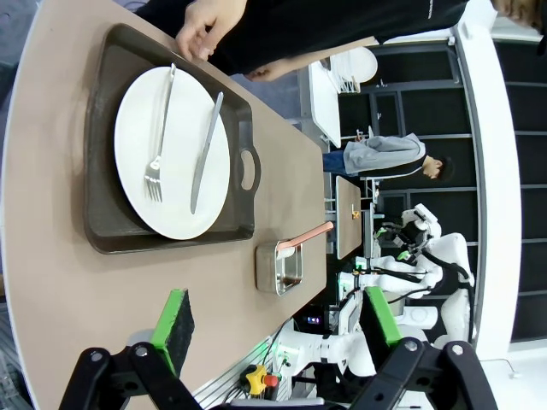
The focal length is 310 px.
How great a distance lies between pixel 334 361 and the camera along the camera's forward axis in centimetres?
104.3

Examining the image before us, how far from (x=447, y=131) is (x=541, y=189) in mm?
1612

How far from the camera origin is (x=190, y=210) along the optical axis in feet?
1.550

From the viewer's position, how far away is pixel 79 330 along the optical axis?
28.7 centimetres

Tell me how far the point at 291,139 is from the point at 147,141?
24.02 inches

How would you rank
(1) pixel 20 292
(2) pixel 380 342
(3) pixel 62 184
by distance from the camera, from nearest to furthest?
(2) pixel 380 342 → (1) pixel 20 292 → (3) pixel 62 184

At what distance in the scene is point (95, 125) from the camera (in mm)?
321

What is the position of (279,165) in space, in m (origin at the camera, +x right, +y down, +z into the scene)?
(0.017, -0.122, 0.846)

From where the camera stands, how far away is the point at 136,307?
0.373 metres

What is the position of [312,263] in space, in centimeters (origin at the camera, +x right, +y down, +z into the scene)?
(14.3, 19.5, 111.0)

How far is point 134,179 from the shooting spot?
1.185ft

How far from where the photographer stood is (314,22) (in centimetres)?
53.7

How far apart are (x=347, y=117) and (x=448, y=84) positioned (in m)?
1.657

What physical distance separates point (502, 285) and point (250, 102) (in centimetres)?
415.2

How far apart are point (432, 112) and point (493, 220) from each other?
175.4 cm

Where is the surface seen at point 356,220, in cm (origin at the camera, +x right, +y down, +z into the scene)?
(79.8, 10.6, 288.4)

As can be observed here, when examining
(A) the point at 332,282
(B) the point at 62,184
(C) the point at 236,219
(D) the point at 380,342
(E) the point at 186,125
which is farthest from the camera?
(A) the point at 332,282

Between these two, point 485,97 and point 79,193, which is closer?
point 79,193

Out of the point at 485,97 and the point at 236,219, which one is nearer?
the point at 236,219

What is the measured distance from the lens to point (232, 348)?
58.3 centimetres

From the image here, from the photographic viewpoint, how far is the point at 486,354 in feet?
10.531

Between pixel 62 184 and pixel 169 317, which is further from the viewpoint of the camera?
pixel 62 184

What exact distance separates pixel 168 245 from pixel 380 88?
4.630 m
